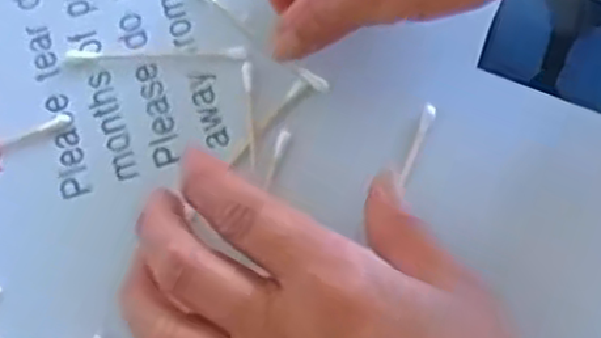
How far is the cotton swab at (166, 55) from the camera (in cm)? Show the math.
Endpoints: (63, 60), (247, 54)
True span: about 7.5 cm
Span in the image = sqrt((247 - 63)^2 + (60 - 54)^2) = 184 px
Focal length: about 880 px
Depth = focal length * true span / span in the image = 880 * 7.5 / 184 = 35.9 cm
